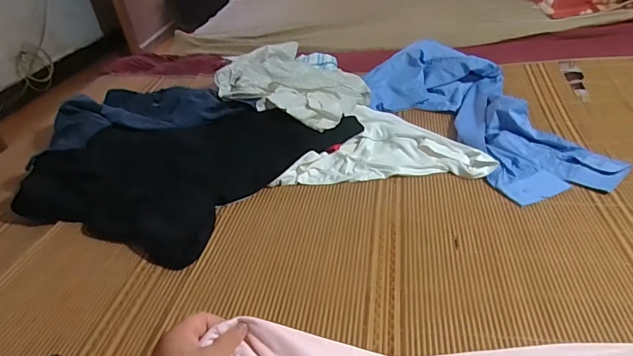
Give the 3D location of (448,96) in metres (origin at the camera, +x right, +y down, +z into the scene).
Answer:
(0.325, -0.201, 1.050)

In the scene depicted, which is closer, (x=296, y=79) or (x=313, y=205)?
(x=313, y=205)

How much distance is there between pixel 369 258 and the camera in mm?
636

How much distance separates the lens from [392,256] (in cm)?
63.3

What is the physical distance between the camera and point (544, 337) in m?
0.516

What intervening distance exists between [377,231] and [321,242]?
0.092 m

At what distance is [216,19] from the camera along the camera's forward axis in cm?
204.8

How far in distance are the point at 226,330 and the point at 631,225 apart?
2.038ft

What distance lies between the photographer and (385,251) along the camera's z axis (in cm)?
64.5

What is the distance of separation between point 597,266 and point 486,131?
0.370 m

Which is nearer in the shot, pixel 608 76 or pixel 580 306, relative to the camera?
pixel 580 306

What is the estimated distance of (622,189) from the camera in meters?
0.732

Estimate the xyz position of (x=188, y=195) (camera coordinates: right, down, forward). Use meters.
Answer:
(-0.222, 0.030, 0.743)

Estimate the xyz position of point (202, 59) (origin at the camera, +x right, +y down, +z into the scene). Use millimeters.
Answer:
(-356, -370, 1338)

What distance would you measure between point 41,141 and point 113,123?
0.263m

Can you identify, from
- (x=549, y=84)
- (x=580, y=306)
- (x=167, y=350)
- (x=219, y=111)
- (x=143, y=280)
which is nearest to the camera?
(x=167, y=350)

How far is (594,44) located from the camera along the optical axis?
1.263m

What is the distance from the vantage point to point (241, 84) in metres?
1.127

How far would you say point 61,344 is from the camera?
0.545m

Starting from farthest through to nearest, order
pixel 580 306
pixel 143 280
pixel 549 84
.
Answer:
pixel 549 84 → pixel 143 280 → pixel 580 306

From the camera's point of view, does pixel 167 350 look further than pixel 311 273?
No

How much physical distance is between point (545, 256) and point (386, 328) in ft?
0.903

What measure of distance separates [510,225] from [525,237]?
0.030 metres
